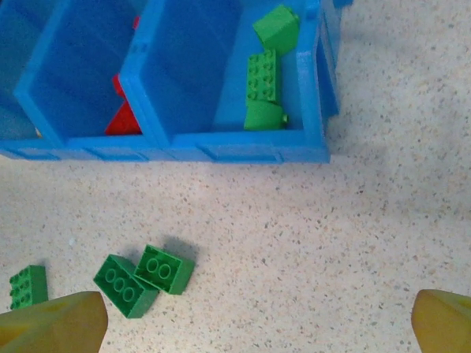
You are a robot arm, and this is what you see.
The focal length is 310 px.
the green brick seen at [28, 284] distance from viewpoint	35.0 centimeters.
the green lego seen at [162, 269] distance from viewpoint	28.6 centimeters.
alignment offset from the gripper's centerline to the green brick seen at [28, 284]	Left: 26.0 centimeters and down: 17.7 centimeters.
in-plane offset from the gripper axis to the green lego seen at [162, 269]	Left: 8.7 centimeters and down: 11.9 centimeters.
